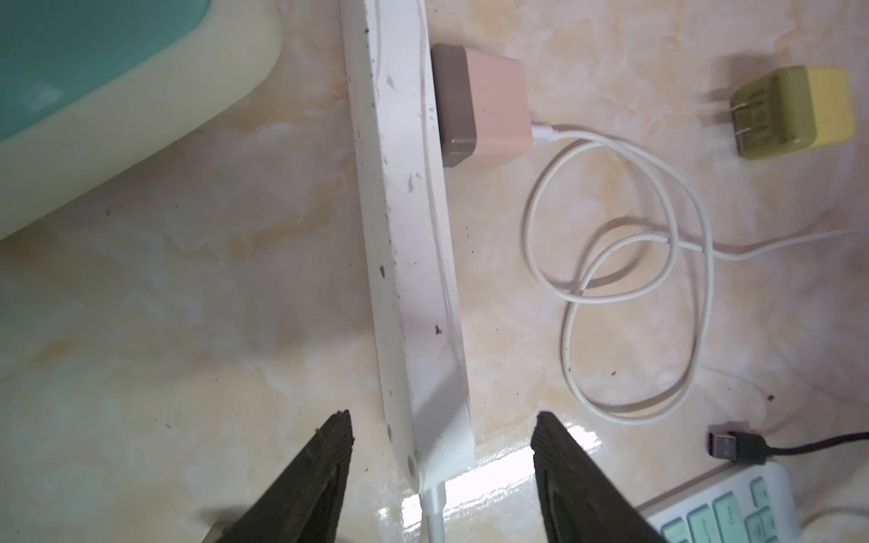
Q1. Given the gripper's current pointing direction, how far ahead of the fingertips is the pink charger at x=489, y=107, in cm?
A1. 7.8 cm

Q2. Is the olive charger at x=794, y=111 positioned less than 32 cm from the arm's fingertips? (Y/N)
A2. Y

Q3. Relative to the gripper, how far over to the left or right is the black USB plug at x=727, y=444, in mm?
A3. right by 165 mm

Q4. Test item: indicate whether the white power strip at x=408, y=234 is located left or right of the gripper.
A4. left

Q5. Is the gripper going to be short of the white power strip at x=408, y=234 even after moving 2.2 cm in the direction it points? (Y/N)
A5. Y

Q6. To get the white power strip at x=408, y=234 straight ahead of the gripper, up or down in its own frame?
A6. up

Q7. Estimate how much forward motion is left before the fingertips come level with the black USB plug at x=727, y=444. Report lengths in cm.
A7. 4.7 cm

